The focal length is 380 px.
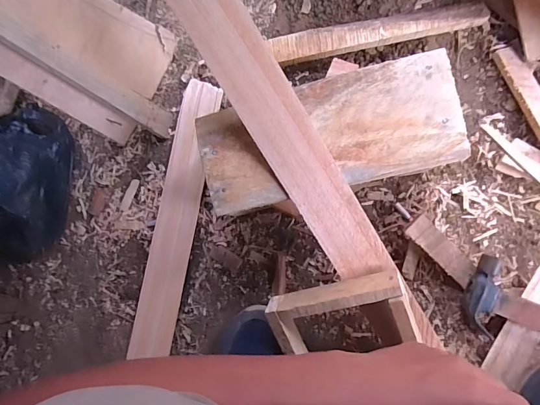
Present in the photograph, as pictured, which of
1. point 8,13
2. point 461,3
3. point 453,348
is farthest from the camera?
point 461,3

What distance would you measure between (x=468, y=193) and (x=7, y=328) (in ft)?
2.215

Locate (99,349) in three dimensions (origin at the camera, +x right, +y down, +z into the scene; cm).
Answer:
(-23.7, 20.5, 52.6)

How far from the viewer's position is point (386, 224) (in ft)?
1.623

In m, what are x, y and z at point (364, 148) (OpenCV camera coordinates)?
(0.097, -0.056, 0.389)

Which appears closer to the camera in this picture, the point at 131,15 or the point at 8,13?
the point at 8,13

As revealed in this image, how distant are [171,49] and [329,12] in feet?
0.775

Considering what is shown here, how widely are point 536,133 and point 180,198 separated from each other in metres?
0.469

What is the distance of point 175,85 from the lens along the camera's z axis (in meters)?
0.561

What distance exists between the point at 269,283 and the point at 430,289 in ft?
0.674

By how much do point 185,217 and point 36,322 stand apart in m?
0.270

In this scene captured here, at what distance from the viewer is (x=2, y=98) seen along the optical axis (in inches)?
21.72

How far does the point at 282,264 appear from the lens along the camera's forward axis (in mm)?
495

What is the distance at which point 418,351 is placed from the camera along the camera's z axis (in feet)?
1.023

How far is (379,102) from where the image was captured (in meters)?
0.392

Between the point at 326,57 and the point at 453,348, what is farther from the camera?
the point at 326,57

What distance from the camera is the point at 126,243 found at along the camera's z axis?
539mm

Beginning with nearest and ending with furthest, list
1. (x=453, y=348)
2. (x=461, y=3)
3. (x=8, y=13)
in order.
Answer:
(x=8, y=13) → (x=453, y=348) → (x=461, y=3)

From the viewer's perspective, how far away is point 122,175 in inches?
21.51

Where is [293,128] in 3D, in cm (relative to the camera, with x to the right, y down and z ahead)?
(2.3, -7.4, 37.6)

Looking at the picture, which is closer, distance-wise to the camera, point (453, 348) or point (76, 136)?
point (453, 348)

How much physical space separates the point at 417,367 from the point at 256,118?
0.262 meters

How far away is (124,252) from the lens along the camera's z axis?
538mm
